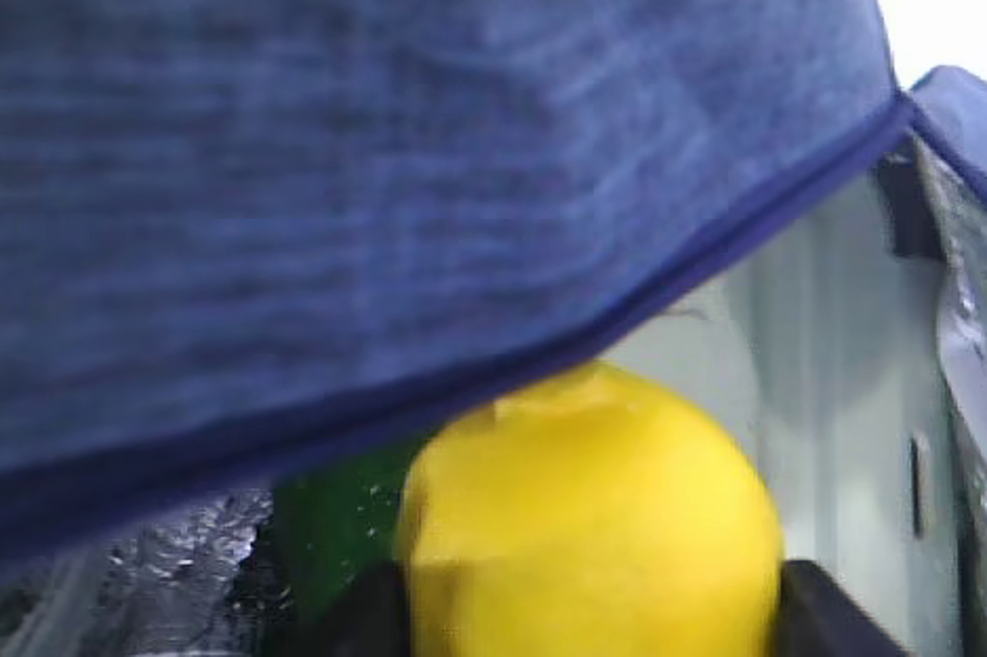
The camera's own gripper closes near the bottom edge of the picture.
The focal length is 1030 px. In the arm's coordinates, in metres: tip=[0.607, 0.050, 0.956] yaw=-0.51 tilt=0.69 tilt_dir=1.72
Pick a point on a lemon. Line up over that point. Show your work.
Lemon: pixel (590, 634)
Spot straight below the gripper: (588, 633)
Gap right in the image ≈ 0.008 m
Gap up in the image ≈ 0.002 m
Image right, in the arm's axes = (cos(yaw), sin(yaw)) = (cos(-0.51), sin(-0.51)) = (0.873, -0.488)
Image up, in the arm's axes = (-sin(yaw), cos(yaw)) = (0.488, 0.873)
Move = gap right × image right + gap up × image up = 0.008 × (0.873, -0.488) + 0.002 × (0.488, 0.873) = (0.008, -0.002) m
Goal = tip + move = (0.607, 0.050) + (0.008, -0.002) = (0.615, 0.048) m
Distance to move = √(0.008² + (-0.002)²) = 0.008 m
Lined up before moving (within 0.02 m)? 0.008 < 0.02, so yes
